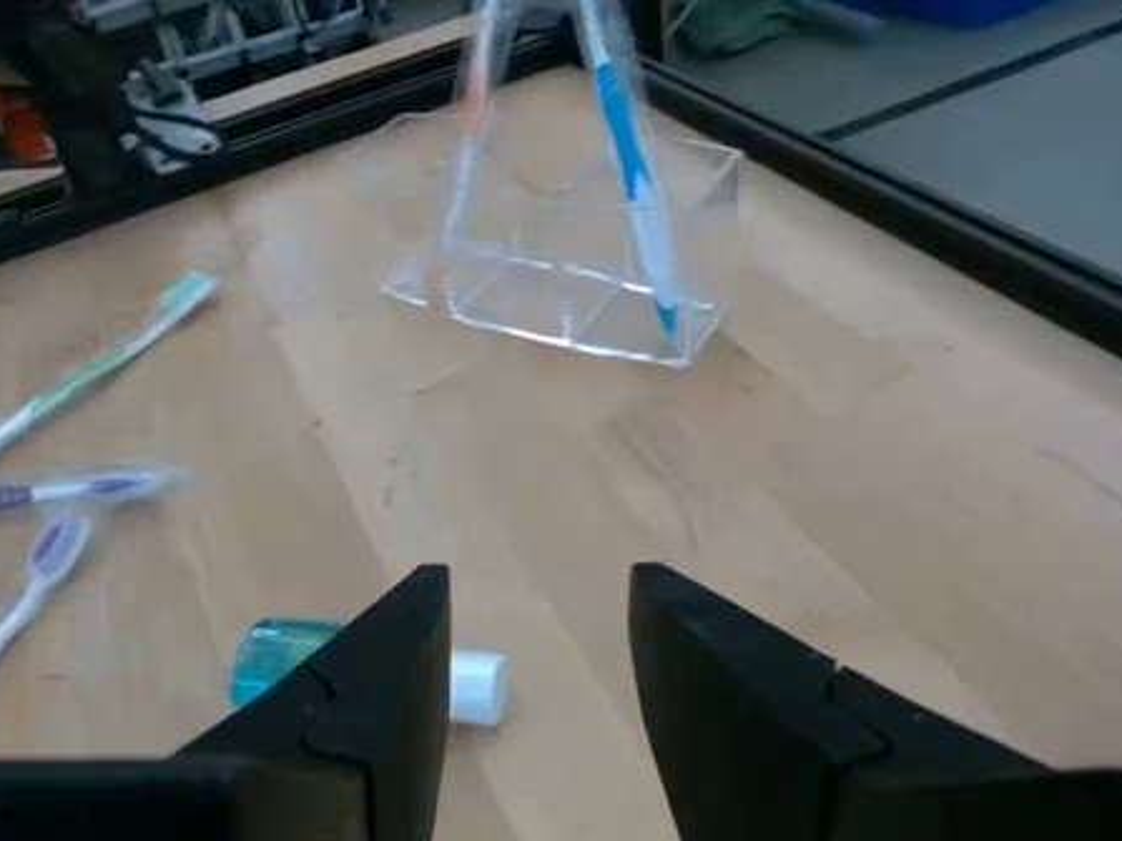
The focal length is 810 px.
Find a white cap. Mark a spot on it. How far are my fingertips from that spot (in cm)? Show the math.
Where the fingertips would meet: at (538, 594), depth: about 10.9 cm
White cap: at (483, 686), depth: about 25.0 cm
Ahead = object depth - fingertip depth = 25.0 - 10.9 = 14.1 cm
Right of the fingertips: about -0.3 cm
Down from the fingertips: about 5.3 cm
Distance = sqrt(ahead^2 + right^2 + down^2) = sqrt(14.1^2 + (-0.3)^2 + 5.3^2) = 15.1 cm
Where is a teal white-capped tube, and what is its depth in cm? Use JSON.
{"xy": [287, 638], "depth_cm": 27.4}
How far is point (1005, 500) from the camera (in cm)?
28.4
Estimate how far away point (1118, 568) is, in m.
0.258
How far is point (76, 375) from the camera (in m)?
0.442
